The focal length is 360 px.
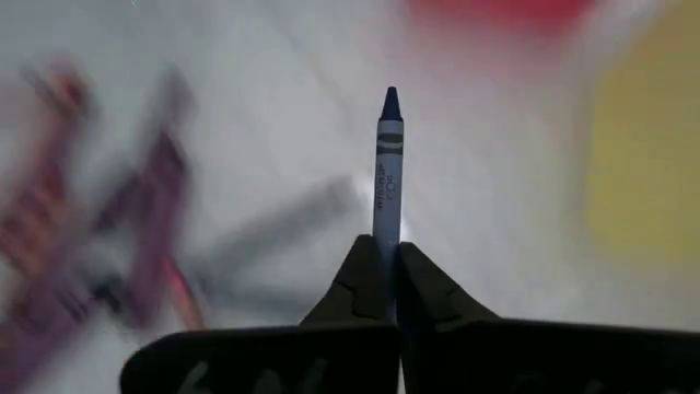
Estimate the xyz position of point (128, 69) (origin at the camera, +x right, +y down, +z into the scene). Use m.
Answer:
(-0.126, -0.073, 0.198)

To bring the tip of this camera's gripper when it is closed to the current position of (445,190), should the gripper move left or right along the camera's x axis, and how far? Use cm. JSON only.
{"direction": "right", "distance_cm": 3.7}

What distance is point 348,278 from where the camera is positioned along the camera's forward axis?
3.07 inches

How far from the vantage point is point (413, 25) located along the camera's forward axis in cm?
20.6

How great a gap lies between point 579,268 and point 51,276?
0.252m

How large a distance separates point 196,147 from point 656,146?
24.5 cm

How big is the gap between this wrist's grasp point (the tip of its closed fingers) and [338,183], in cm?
7.8

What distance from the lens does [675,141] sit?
0.188 metres

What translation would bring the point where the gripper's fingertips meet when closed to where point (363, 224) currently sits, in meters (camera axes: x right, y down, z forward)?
(-0.004, -0.005, 0.066)

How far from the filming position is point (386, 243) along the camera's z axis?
0.315 feet

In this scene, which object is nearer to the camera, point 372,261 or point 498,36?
point 372,261

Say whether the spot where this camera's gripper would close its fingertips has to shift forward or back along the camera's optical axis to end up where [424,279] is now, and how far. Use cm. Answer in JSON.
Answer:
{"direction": "back", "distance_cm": 3.2}

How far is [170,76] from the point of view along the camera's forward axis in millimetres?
197

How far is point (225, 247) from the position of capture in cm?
17.2

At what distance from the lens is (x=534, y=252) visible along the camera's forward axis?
0.557 feet

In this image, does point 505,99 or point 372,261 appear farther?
point 505,99

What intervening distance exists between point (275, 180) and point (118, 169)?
0.268ft

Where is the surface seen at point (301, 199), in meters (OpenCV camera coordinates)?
(-0.025, 0.001, 0.179)

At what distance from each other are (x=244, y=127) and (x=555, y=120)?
16.7cm

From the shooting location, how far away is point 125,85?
0.195 meters

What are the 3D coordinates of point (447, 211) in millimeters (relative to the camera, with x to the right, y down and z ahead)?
(48, 7, 176)

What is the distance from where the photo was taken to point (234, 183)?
0.181 metres

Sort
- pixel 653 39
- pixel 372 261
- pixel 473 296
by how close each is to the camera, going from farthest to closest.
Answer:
pixel 653 39 → pixel 473 296 → pixel 372 261

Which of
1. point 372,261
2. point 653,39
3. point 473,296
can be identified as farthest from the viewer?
point 653,39

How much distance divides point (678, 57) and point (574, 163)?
0.096 meters

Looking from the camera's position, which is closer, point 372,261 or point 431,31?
point 372,261

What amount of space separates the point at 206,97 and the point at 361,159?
0.093 metres
